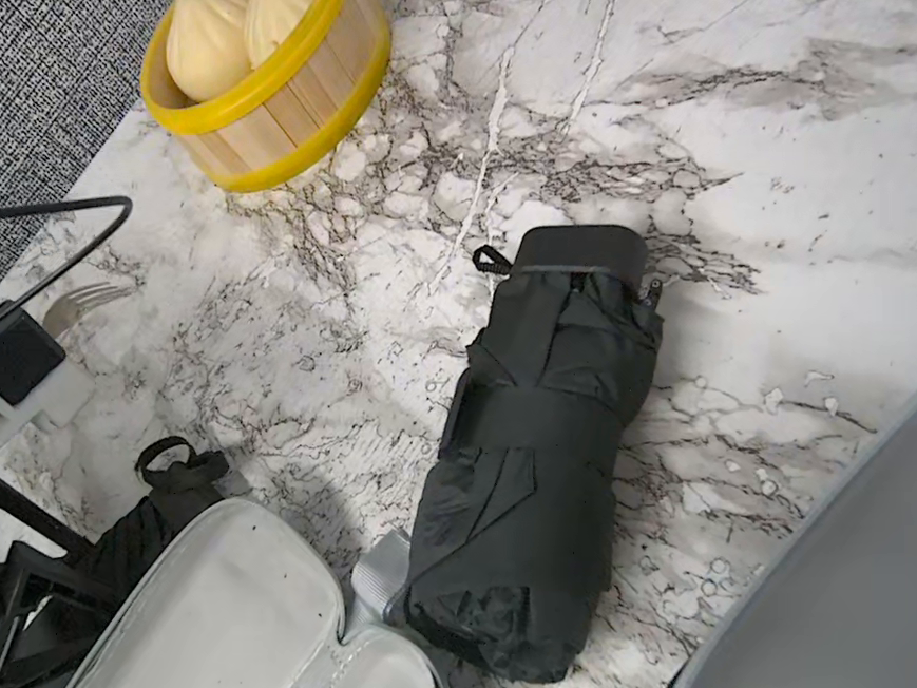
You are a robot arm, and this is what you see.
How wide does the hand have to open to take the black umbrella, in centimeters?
about 6.5 cm
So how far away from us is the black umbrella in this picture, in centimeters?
about 24.7 cm
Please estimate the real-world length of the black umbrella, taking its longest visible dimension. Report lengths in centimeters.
about 17.0 cm
